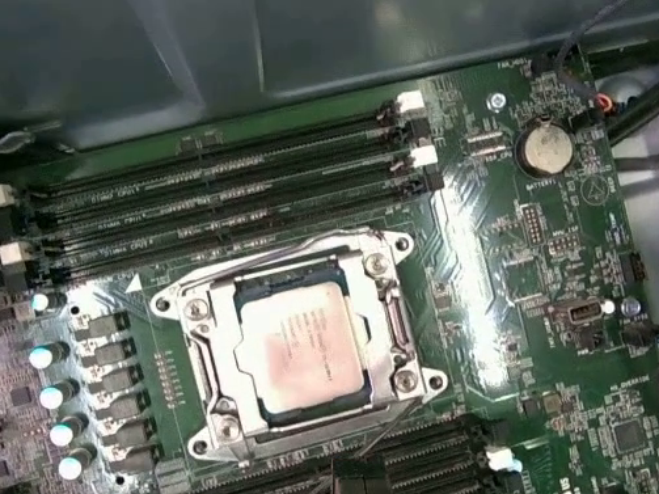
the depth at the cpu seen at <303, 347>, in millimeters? It's 191 millimeters away.
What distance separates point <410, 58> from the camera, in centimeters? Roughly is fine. Estimated at 19 centimeters.
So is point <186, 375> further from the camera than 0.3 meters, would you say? no
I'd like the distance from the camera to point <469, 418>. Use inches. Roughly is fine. Looks like 8 inches.
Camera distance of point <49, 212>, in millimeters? It's about 189 millimeters away.
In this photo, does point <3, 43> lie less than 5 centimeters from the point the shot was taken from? no
